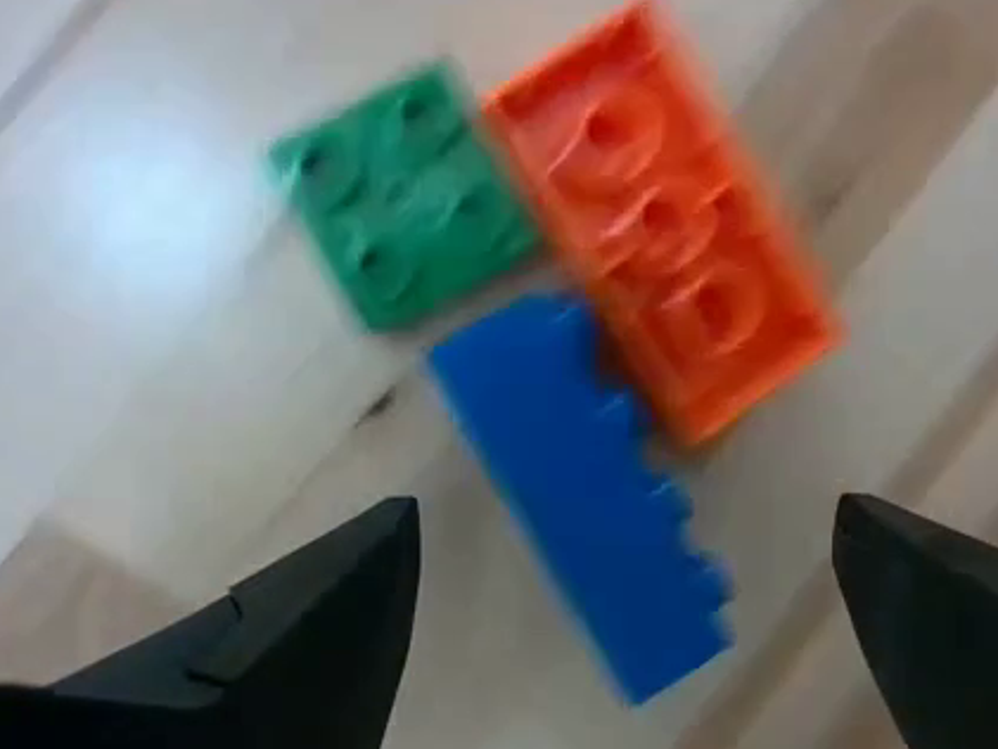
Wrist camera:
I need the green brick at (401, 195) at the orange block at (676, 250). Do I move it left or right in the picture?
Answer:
right
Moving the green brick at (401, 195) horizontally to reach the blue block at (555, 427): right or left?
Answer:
right
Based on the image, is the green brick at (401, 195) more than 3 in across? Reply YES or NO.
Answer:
NO
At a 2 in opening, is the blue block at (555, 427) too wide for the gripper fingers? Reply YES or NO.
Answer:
NO
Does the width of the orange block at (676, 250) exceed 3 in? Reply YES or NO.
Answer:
NO
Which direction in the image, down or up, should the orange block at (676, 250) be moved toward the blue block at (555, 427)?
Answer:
down
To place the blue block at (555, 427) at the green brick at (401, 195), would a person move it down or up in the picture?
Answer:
up
